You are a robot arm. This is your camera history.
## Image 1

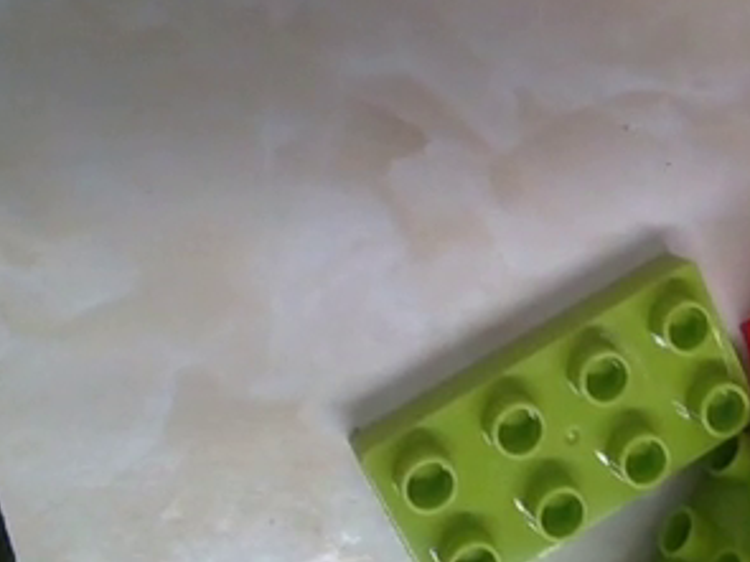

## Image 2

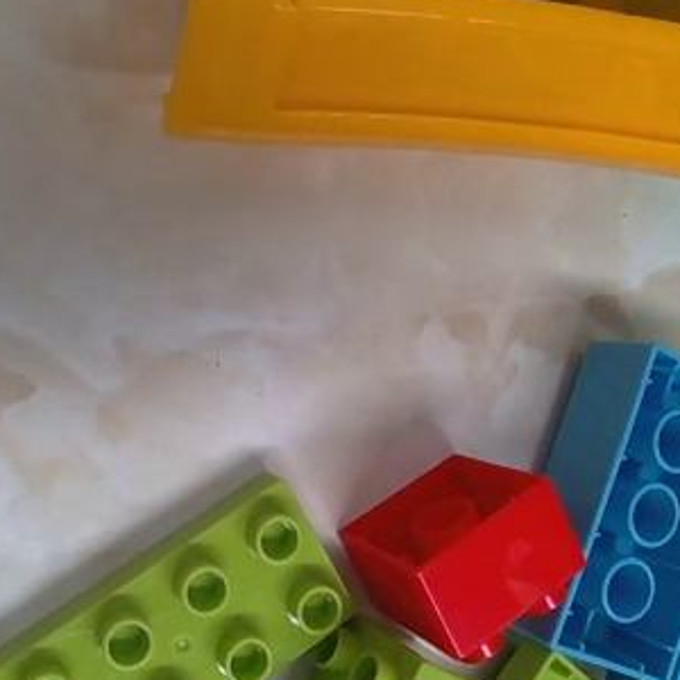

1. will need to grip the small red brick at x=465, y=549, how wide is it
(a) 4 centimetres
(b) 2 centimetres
a
